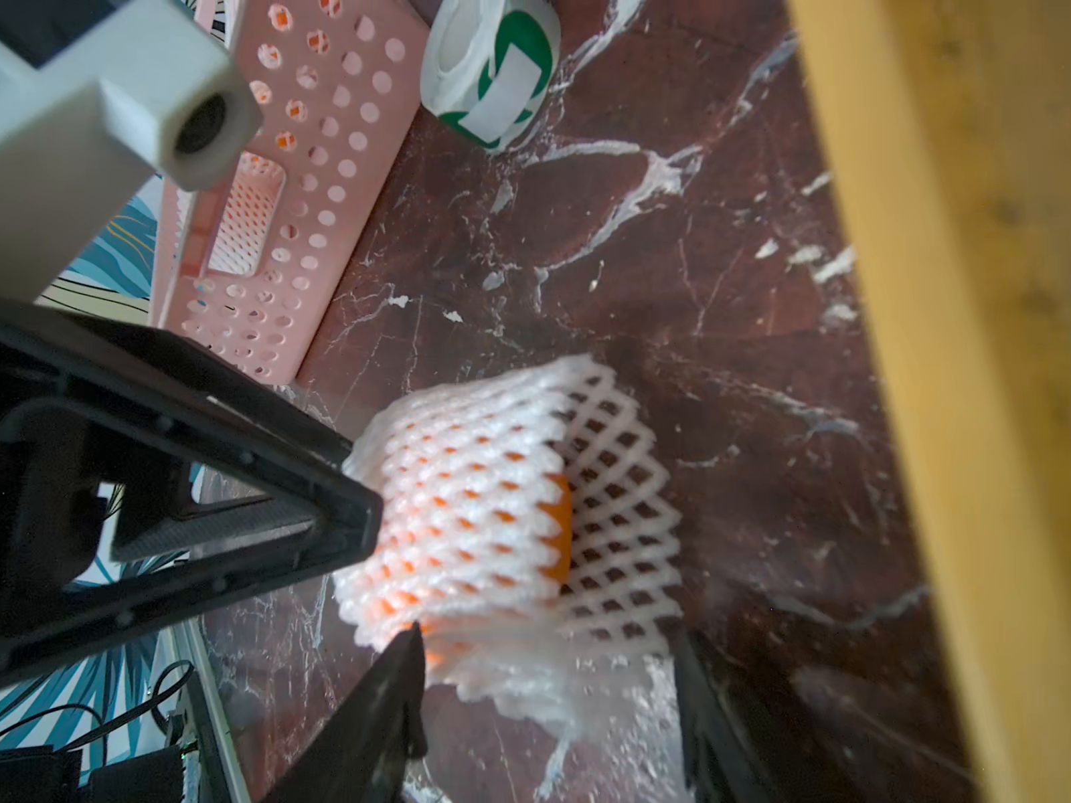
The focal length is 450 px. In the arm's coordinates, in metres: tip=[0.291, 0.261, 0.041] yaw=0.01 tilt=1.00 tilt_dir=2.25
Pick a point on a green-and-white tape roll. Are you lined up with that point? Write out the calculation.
Green-and-white tape roll: at (490, 68)
Where the gripper would land if lowered vertically: (605, 636)
Error right in the image ≈ -0.026 m
Error up in the image ≈ 0.163 m
Image right, in the arm's axes = (cos(yaw), sin(yaw)) = (cos(0.01), sin(0.01)) = (1.000, 0.010)
Image up, in the arm's axes = (-sin(yaw), cos(yaw)) = (-0.010, 1.000)
Move = error right × image right + error up × image up = -0.026 × (1.000, 0.010) + 0.163 × (-0.010, 1.000) = (-0.028, 0.163) m
Goal = tip + move = (0.291, 0.261) + (-0.028, 0.163) = (0.263, 0.424) m
Length of the move = √((-0.028)² + 0.163²) = 0.165 m
Lined up (within 0.02 m)? 0.165 ≥ 0.02, so no
